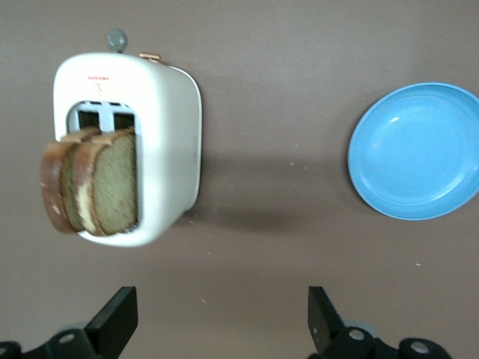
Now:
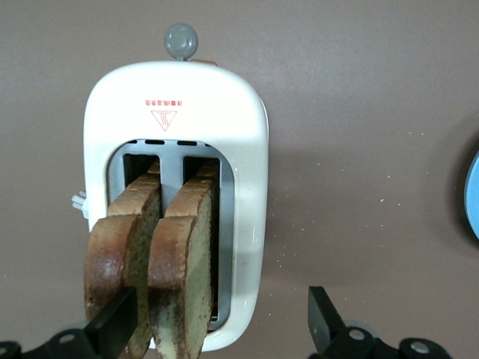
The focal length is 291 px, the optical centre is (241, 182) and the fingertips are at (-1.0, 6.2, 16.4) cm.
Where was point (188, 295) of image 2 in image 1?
[99, 186]
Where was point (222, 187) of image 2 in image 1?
[136, 133]
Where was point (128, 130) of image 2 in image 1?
[78, 94]
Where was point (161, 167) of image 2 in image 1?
[100, 119]
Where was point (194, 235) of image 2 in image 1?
[108, 154]
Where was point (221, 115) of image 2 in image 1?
[132, 86]
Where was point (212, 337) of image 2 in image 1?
[133, 235]
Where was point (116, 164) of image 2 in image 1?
[73, 117]
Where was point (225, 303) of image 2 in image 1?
[141, 210]
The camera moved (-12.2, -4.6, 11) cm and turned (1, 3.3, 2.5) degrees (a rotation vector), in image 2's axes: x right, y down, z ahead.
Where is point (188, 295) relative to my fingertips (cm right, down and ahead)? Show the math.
Match in image 1: (99, 186)
Lens distortion: small
Without the rotation = (99, 186) rotated by (-1, -3.3, -2.5) degrees = (78, 198)
Parallax in x = 78 - 188 = -110 px
Pixels from centre = 78 - 241 = -163 px
Depth = (focal length * move right - pixels from centre * move ahead) / parallax = (291 * (-12.2) - (-163) * 11) / (-110) = (-3550.2 - (-1793)) / (-110) = -1757.2 / (-110) = 16.0 cm
Right of the camera = (x - centre x) * depth / focal length = (188 - 241) * 16.0 / 291 = -2.9 cm
Down from the camera = (y - centre y) * depth / focal length = (295 - 182) * 16.0 / 291 = 6.2 cm
Offset = (right, down, depth) - fingertips = (-2.9, 6.2, 16.0) - (-1.0, 6.2, 16.4) = (-1.9, 0.0, -0.4) cm
Between the fingers? yes
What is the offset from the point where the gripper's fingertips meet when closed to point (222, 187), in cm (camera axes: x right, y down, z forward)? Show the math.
Match in image 1: (136, 133)
Lens distortion: small
Without the rotation = (136, 133) rotated by (-1, -3.3, -2.5) degrees = (115, 142)
Parallax in x = 115 - 222 = -107 px
Pixels from centre = 115 - 241 = -126 px
Depth = (focal length * move right - pixels from centre * move ahead) / parallax = (291 * (-12.2) - (-126) * 11) / (-107) = (-3550.2 - (-1386)) / (-107) = -2164.2 / (-107) = 20.2 cm
Right of the camera = (x - centre x) * depth / focal length = (222 - 241) * 20.2 / 291 = -1.3 cm
Down from the camera = (y - centre y) * depth / focal length = (187 - 182) * 20.2 / 291 = 0.3 cm
Offset = (right, down, depth) - fingertips = (-1.3, 0.3, 20.2) - (-1.0, 6.2, 16.4) = (-0.3, -5.9, 3.8) cm
Between the fingers? no
